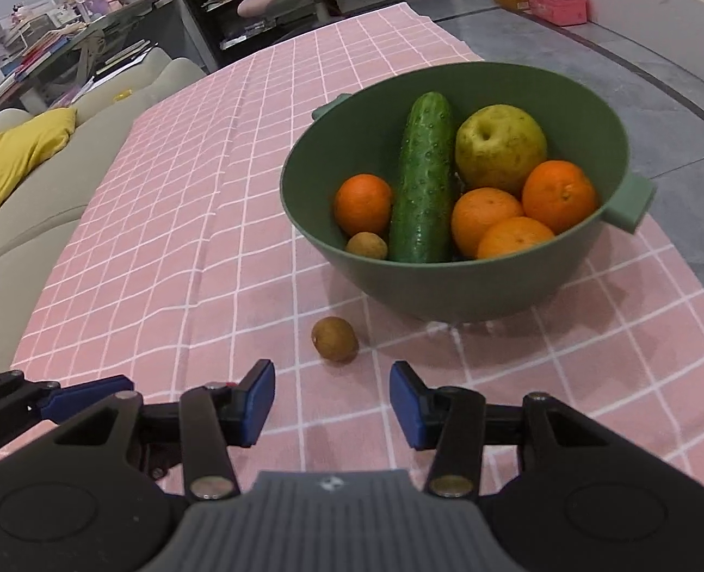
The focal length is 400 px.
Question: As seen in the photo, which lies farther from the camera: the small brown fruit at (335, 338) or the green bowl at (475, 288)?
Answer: The small brown fruit.

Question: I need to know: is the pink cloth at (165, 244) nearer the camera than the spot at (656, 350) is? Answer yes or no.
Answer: No.

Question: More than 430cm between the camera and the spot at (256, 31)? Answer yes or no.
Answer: No.

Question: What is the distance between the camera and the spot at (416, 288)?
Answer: 16.7cm.

